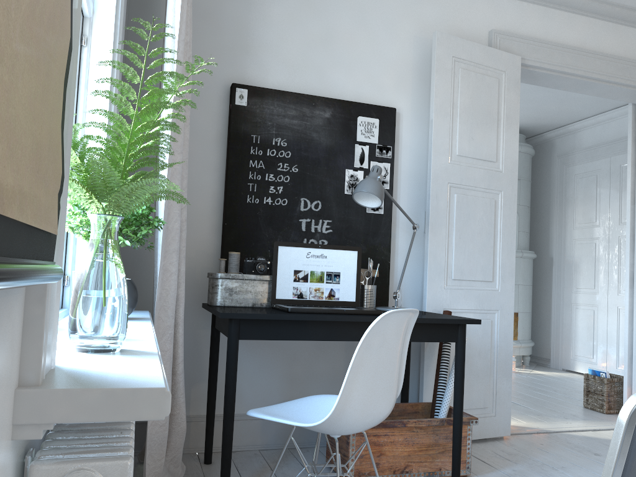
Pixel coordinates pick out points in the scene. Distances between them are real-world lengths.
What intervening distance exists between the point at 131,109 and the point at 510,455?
278cm

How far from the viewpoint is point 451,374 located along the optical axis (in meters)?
2.81

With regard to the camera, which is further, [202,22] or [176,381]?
[202,22]

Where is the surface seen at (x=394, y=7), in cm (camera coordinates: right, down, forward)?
(45, -142, 325)

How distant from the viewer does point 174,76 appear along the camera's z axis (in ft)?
3.24

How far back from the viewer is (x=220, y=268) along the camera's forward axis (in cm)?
264

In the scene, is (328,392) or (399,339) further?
(328,392)

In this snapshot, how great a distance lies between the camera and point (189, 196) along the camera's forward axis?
2.85 m

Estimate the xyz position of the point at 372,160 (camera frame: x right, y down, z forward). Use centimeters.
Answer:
(31, -50, 311)

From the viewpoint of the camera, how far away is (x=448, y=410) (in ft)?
9.06

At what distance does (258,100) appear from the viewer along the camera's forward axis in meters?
2.92

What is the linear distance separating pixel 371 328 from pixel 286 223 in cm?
137

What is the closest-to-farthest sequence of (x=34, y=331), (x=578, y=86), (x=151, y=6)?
1. (x=34, y=331)
2. (x=151, y=6)
3. (x=578, y=86)

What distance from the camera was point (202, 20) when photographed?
290 centimetres

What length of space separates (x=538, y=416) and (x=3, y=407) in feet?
13.0

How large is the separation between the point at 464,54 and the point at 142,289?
2.24 metres

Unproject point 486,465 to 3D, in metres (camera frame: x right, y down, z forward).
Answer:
(0.85, 1.10, 2.80)

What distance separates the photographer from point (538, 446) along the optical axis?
3176mm

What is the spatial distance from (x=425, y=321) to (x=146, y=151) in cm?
162

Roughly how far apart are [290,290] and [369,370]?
950 millimetres

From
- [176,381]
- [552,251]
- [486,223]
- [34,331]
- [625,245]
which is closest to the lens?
[34,331]

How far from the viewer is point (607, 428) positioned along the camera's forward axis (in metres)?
3.65

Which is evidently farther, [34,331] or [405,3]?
[405,3]
